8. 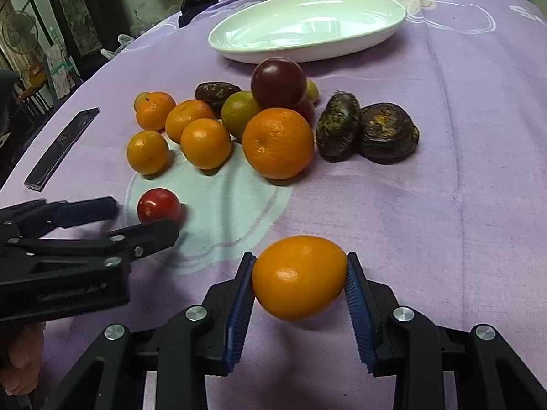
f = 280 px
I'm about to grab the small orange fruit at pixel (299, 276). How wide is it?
About 1.4 inches across.
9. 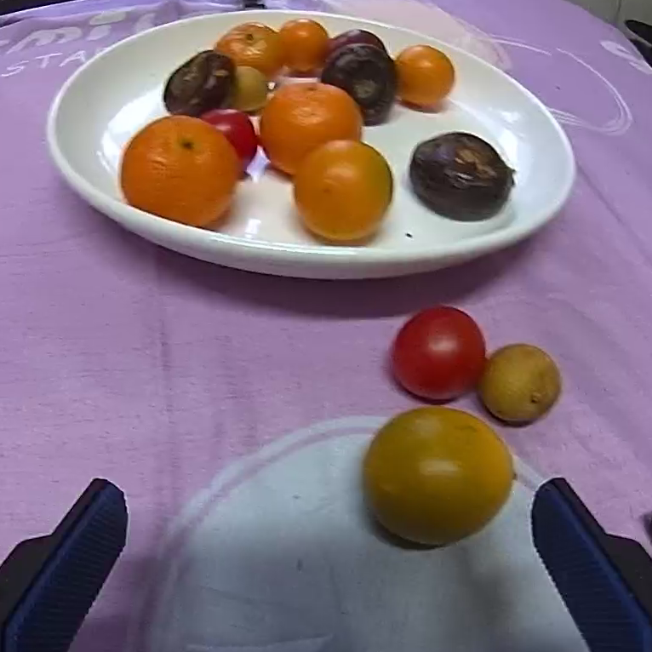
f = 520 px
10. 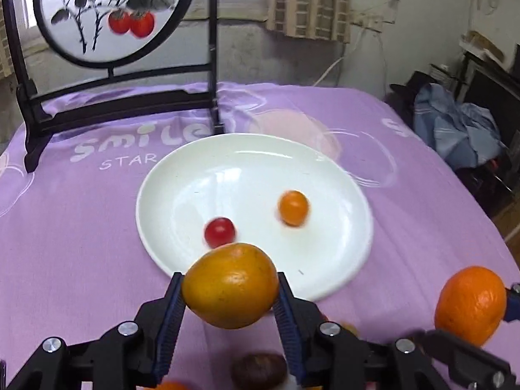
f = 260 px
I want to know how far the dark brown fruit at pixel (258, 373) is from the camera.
6.3 inches.
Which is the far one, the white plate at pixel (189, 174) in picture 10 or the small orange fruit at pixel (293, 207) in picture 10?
I think the white plate.
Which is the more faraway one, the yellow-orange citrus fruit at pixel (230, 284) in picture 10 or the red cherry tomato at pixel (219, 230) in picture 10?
The red cherry tomato lies farther out.
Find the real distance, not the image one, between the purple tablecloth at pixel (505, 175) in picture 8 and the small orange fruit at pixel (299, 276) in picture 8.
I'd say 6.0 inches.
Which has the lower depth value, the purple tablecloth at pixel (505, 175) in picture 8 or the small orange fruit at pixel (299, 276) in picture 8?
It looks like the small orange fruit is nearer.
